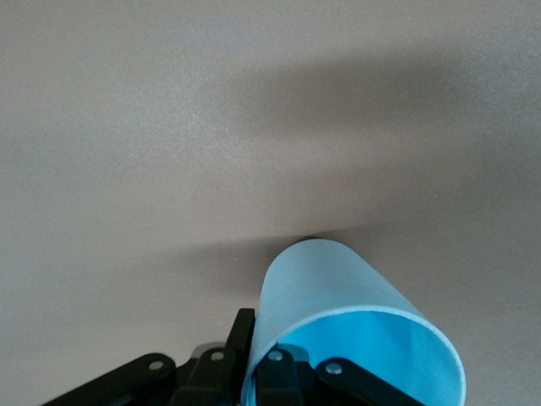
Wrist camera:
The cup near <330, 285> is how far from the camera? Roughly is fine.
About 12 cm.
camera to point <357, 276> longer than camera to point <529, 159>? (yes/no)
No.
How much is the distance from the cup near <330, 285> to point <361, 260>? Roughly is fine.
About 5 cm, straight-line.
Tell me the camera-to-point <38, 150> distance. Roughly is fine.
Close to 19 cm.
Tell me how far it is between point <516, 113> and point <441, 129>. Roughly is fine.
~3 cm
